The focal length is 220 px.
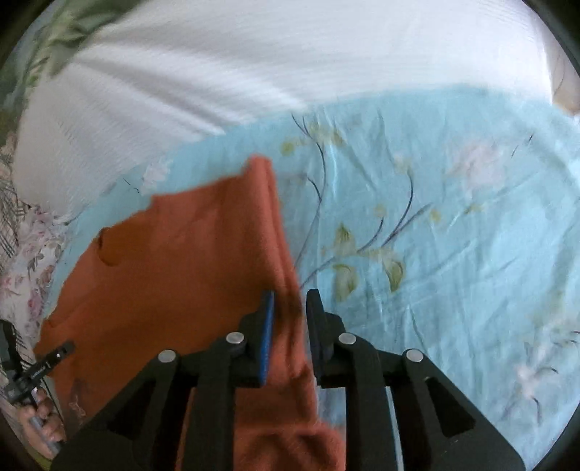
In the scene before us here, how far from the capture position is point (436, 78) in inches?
7.76

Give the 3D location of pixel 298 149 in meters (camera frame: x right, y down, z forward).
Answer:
(0.011, -0.090, 0.211)

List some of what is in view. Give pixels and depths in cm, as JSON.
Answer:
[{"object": "light blue floral sheet", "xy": [453, 231], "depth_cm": 12.0}]

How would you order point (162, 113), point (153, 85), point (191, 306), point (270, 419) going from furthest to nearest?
point (162, 113), point (153, 85), point (191, 306), point (270, 419)

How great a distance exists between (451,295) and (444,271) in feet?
0.05

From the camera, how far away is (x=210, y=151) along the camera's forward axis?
0.27 metres

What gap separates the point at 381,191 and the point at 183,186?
0.770 ft

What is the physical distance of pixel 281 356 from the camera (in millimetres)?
117

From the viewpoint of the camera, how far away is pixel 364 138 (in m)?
0.19

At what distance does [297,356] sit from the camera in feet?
0.38

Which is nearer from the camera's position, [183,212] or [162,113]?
[183,212]

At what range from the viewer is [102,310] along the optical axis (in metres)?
0.18

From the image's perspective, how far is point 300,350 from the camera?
0.387 feet

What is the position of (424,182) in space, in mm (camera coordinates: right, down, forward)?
(105, -43, 144)

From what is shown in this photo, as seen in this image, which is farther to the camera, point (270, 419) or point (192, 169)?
point (192, 169)

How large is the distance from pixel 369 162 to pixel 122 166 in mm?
412

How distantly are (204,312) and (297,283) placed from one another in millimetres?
71

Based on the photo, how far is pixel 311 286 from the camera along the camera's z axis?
0.14m
